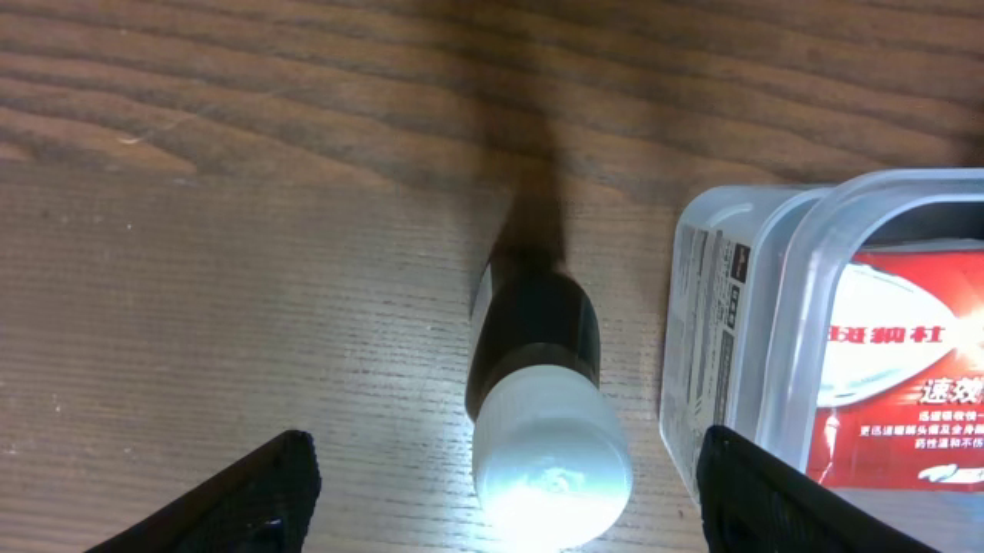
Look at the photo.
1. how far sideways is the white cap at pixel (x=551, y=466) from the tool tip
Right 11 mm.
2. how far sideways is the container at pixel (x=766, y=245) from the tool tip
Right 67 mm.
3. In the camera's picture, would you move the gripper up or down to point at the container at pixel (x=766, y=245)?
Up.
